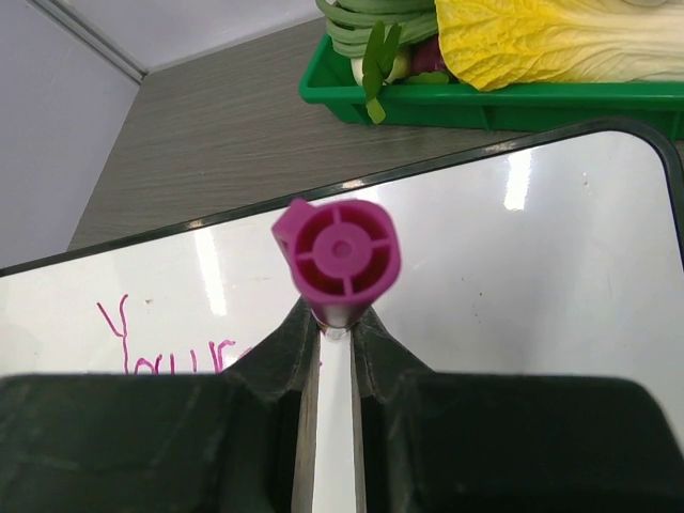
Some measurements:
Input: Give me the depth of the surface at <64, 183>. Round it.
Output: 71 centimeters
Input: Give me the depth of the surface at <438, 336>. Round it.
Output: 19 centimeters
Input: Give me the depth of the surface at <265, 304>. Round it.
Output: 22 centimeters
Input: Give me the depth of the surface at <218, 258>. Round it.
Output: 22 centimeters
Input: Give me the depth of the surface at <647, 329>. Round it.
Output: 16 centimeters
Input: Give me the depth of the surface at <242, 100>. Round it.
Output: 56 centimeters
